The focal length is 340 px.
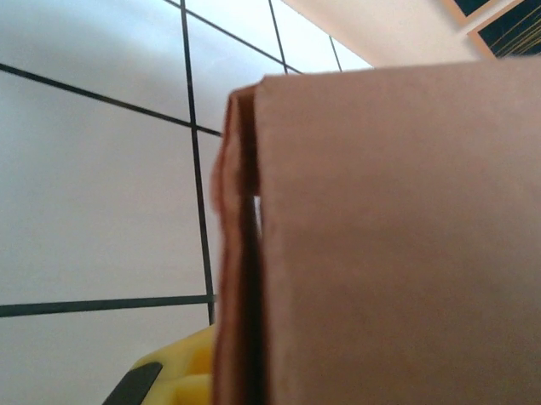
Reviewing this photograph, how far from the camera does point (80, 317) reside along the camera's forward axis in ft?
0.405

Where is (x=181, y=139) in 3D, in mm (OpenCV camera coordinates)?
(-50, -36, 190)

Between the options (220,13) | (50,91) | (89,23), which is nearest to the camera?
(50,91)

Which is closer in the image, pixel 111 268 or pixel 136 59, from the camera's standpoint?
pixel 111 268

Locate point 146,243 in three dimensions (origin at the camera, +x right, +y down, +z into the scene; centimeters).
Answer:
(-5.6, 1.9, 15.1)

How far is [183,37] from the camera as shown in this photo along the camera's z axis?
0.737 ft

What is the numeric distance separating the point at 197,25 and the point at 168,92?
0.251 ft

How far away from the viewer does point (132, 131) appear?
0.170 metres

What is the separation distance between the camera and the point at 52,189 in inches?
5.29

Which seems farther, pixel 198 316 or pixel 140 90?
pixel 140 90

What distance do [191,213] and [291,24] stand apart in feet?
0.857

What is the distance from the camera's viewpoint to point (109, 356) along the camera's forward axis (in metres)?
0.124

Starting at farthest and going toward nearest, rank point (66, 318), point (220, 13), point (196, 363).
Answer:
1. point (220, 13)
2. point (66, 318)
3. point (196, 363)

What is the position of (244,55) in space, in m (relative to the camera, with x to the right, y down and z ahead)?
(-0.020, -0.116, 0.265)

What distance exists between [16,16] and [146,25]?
71mm

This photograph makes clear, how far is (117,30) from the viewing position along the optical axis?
0.190 metres

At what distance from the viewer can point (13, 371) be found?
0.106 m

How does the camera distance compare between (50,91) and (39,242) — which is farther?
(50,91)

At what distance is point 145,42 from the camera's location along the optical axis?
199mm

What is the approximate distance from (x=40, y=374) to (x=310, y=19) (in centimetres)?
40.0

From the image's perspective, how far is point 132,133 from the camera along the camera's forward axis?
169 mm

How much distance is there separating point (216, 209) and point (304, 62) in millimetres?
210

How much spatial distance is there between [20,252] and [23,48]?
3.71 inches
